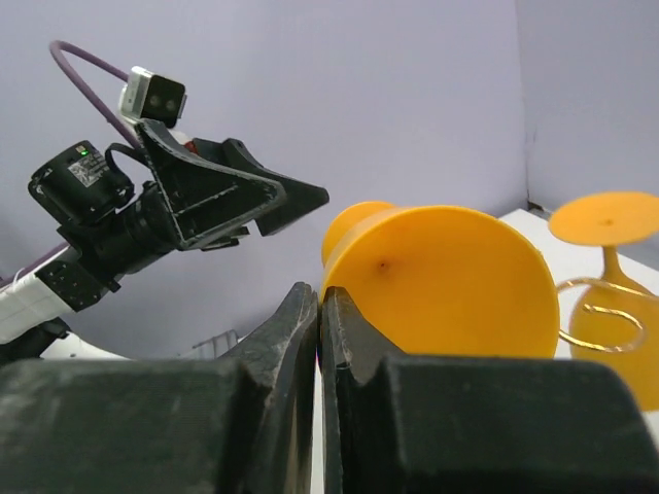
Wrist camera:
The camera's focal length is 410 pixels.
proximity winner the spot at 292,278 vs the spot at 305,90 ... spot at 305,90
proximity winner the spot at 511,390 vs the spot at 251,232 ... spot at 511,390
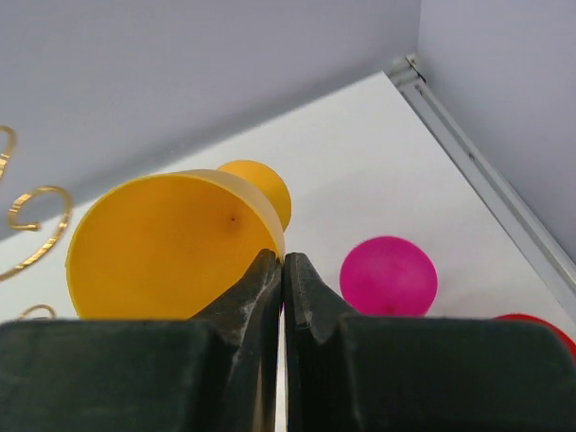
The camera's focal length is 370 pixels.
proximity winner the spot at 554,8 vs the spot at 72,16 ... spot at 554,8
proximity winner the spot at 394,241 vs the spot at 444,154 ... spot at 394,241
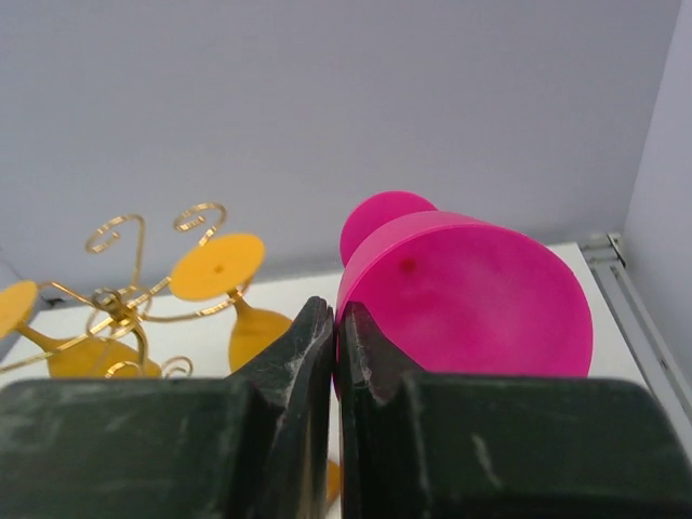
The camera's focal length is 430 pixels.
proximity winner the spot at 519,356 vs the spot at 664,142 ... spot at 519,356
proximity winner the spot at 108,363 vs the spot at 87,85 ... spot at 108,363
